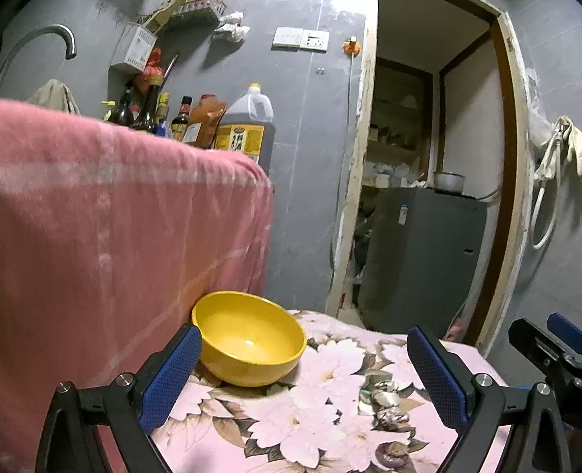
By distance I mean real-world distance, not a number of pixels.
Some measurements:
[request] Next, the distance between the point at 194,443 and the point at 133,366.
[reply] 0.094 metres
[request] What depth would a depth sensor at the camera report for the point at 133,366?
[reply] 0.133 metres
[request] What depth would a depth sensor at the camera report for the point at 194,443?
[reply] 0.150 metres
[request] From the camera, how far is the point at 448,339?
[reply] 1.072 metres
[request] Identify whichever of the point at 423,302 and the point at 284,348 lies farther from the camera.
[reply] the point at 423,302
